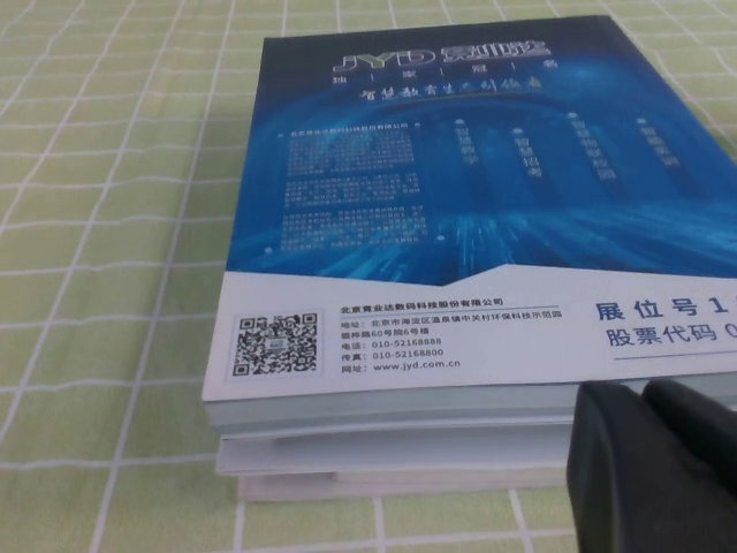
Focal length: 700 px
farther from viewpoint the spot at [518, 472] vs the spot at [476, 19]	spot at [476, 19]
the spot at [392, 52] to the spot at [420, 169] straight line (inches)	5.2
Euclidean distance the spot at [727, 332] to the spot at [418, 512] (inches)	4.7
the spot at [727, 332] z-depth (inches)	9.0
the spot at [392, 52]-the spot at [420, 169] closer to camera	spot at [420, 169]
